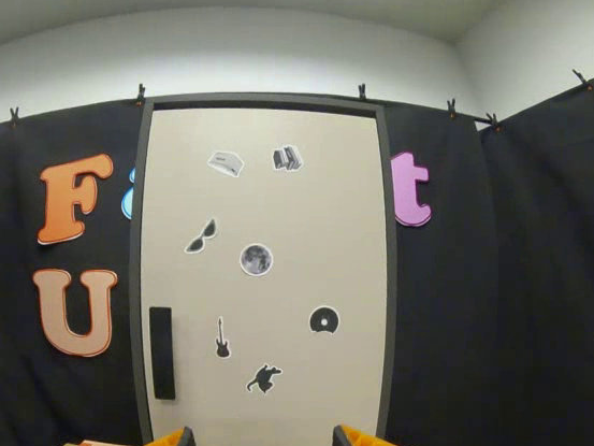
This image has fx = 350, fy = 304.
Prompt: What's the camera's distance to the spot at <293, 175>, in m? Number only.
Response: 0.489

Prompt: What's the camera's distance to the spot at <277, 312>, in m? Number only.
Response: 0.444

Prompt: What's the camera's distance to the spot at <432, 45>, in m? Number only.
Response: 1.435

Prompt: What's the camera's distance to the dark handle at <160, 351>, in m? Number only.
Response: 0.397

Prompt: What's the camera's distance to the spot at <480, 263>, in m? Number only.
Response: 1.123

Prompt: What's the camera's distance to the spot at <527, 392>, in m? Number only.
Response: 0.809

